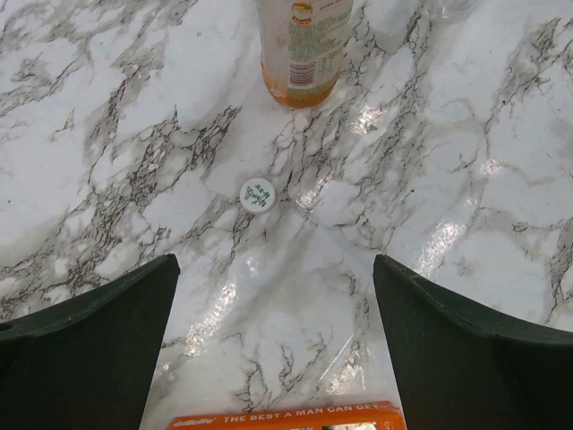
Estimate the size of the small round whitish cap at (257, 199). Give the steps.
True span ≈ 2.9 cm
Opposite edges: (257, 178), (257, 213)
Span in the image = 213 - 178 = 35 px
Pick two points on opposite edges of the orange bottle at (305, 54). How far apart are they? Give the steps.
True span ≈ 5.8 cm
Opposite edges: (261, 54), (343, 54)
Span in the image = 343 - 261 = 82 px
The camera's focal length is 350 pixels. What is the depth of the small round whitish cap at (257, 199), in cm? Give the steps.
Depth = focal length * true span / span in the image = 350 * 2.9 / 35 = 29.0 cm
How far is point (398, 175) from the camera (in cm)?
30.3
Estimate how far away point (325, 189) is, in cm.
30.1
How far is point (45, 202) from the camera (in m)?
0.30
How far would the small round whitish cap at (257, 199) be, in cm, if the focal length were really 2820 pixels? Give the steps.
Depth = focal length * true span / span in the image = 2820 * 2.9 / 35 = 233.7 cm
